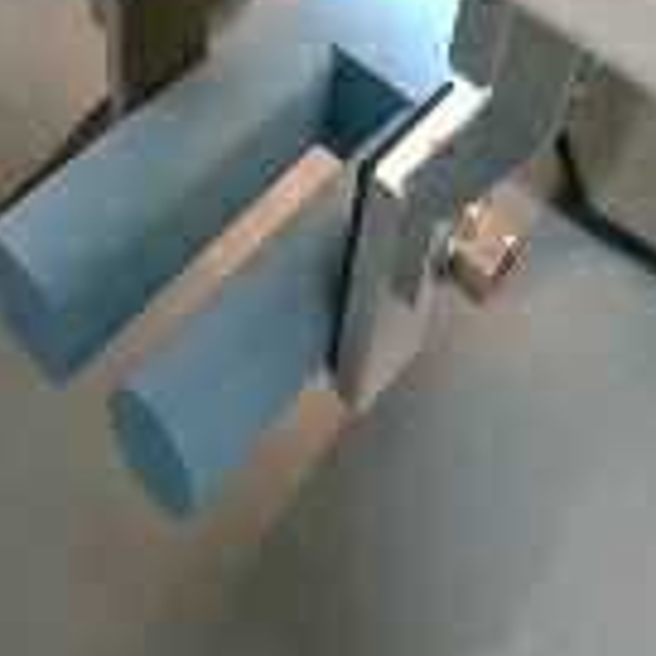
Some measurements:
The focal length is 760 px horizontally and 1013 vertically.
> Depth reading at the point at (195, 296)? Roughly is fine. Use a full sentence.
The distance from the camera to the point at (195, 296) is 0.23 m.
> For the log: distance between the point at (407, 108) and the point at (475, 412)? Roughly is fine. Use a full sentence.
Measured point to point, the point at (407, 108) and the point at (475, 412) are 0.08 m apart.
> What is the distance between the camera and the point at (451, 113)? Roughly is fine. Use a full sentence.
From the viewpoint of this photo, the point at (451, 113) is 0.12 m away.
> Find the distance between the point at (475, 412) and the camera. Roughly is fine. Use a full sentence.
Looking through the camera, the point at (475, 412) is about 0.22 m away.
